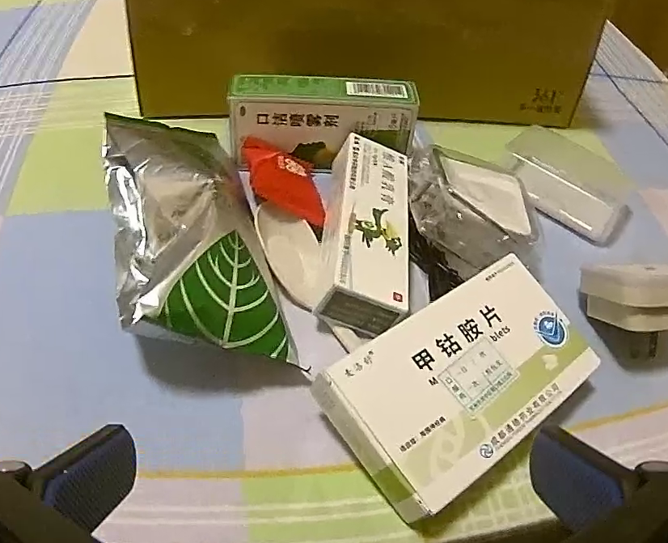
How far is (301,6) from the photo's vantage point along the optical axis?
36.2 cm

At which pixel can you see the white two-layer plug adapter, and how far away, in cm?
(648, 299), 26.4 cm

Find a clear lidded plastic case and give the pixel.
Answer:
(570,185)

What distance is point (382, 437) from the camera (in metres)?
0.225

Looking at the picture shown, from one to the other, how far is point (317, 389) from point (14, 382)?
0.151m

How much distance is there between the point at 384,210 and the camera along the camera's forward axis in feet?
1.056

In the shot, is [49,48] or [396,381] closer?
[396,381]

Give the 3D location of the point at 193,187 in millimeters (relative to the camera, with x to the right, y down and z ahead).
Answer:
(-71, -43, 299)

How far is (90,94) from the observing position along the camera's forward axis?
0.441 meters

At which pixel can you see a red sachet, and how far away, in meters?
(283, 173), 0.341 meters

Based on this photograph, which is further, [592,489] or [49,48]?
[49,48]

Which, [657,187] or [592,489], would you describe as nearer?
[592,489]

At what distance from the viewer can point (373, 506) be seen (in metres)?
0.240

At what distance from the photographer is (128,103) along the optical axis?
43.3cm

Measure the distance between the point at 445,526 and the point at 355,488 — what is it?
0.137 ft

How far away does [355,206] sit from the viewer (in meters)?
0.320

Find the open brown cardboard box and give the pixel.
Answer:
[364,27]

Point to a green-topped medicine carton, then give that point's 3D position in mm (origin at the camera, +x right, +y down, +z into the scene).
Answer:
[323,112], at (-6, -96, 358)

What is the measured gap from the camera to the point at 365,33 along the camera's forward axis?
38.1 cm

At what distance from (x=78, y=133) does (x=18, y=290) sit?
0.152 metres

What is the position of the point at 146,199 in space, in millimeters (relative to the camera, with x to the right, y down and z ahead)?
(-97, -38, 302)

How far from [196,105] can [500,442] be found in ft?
1.017
